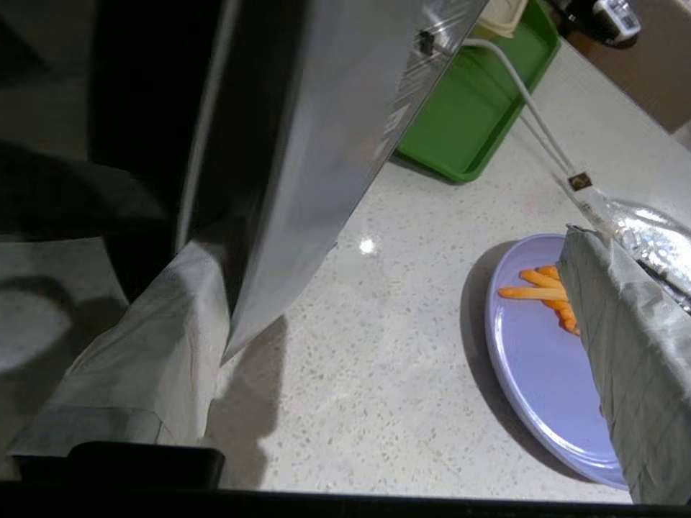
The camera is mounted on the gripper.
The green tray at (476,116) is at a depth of 16.9 in.
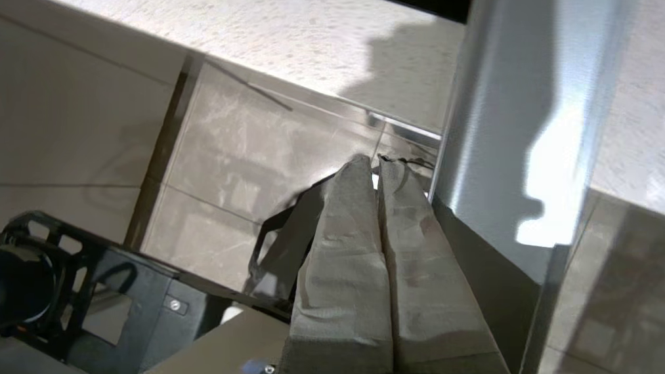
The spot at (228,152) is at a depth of 53.4 in.
